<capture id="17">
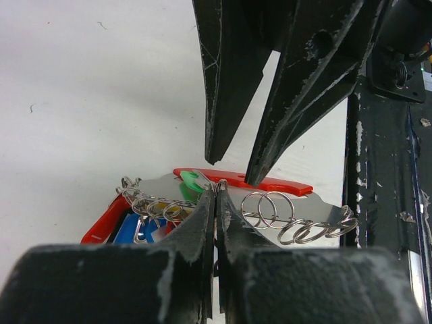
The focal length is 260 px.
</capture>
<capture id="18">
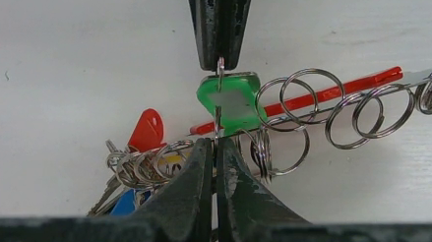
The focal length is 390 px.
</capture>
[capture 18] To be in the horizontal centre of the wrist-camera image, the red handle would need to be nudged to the left.
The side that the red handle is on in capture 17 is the left.
